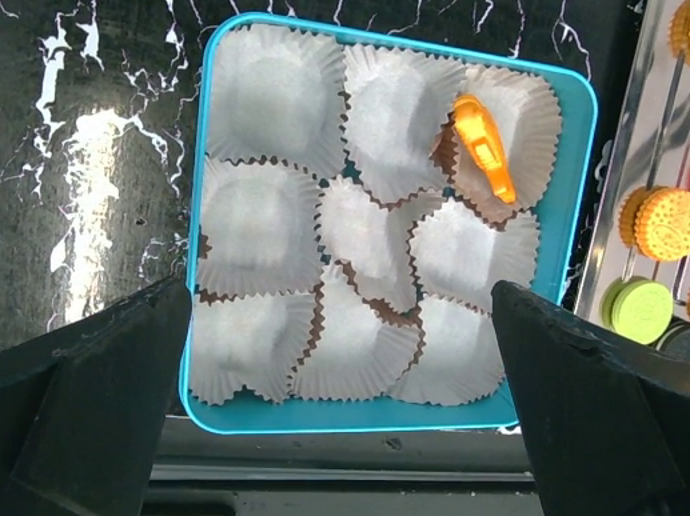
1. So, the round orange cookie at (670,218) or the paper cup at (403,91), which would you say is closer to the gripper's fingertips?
The paper cup.
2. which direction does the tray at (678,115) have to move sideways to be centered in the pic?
Left.
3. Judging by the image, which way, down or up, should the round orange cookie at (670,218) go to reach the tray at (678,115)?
Up.
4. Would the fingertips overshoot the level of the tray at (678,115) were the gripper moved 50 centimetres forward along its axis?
Yes.
